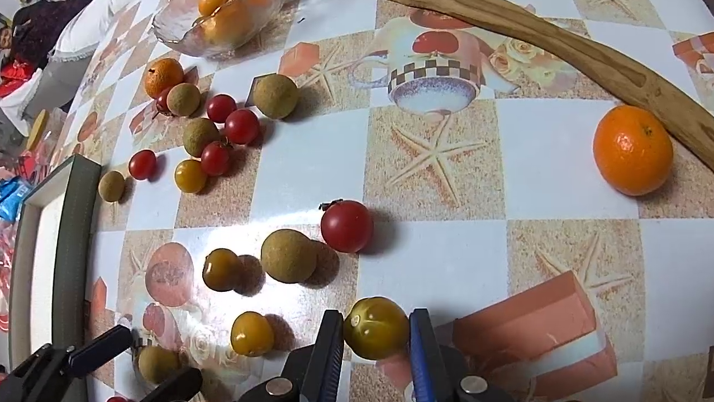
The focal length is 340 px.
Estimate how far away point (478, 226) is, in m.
0.14
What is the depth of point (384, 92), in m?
0.17
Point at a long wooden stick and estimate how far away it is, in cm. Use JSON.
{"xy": [619, 73], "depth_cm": 12.8}
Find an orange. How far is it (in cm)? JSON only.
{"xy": [166, 73], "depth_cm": 21.9}
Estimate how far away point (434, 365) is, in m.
0.08
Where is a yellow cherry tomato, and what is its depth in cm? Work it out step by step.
Pixel: (377, 328)
Opposite edges: (376, 296), (376, 359)
Apparent size = 359 - 296 = 63 px
True size ≈ 2.2 cm
Depth = focal length * true size / apparent size = 340 * 2.2 / 63 = 11.9 cm
